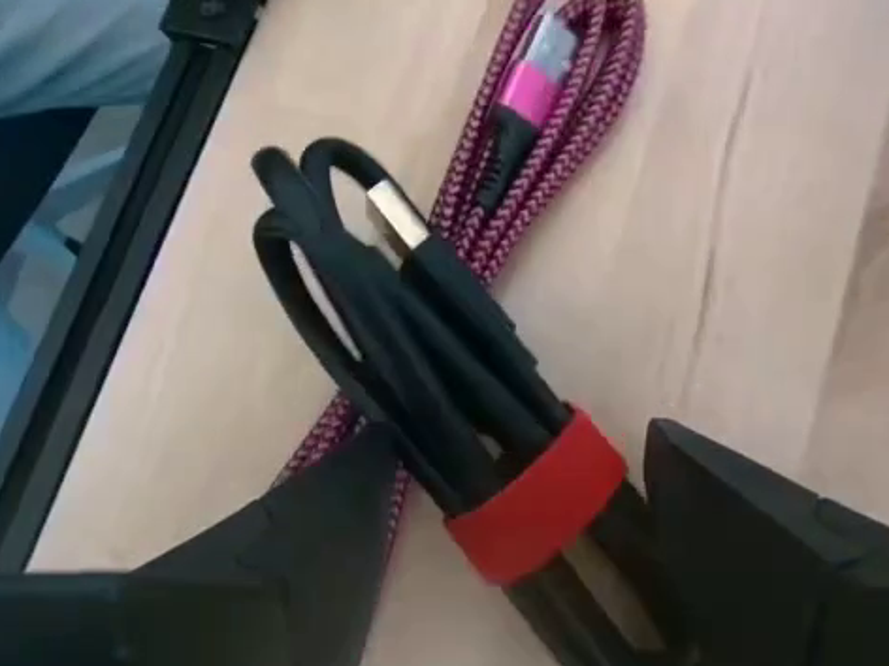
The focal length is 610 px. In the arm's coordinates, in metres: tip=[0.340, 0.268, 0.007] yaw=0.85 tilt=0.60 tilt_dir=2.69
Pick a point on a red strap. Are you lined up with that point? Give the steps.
Red strap: pixel (539, 503)
Going straight down, the gripper lands at: (525, 445)
Offset right in the picture: about 0.003 m
Offset up in the picture: about -0.009 m
Picture right, in the arm's axes = (cos(yaw), sin(yaw)) = (cos(0.85), sin(0.85)) = (0.660, 0.751)
Picture up, in the arm's axes = (-sin(yaw), cos(yaw)) = (-0.751, 0.660)
Move = offset right * picture right + offset up * picture up = 0.003 * (0.660, 0.751) + (-0.009) * (-0.751, 0.660) = (0.009, -0.004) m
New position = tip + move = (0.340, 0.268) + (0.009, -0.004) = (0.349, 0.264) m
Distance to move = sqrt(0.009^2 + (-0.004)^2) = 0.010 m
Lined up (within 0.02 m)? 0.010 < 0.02, so yes
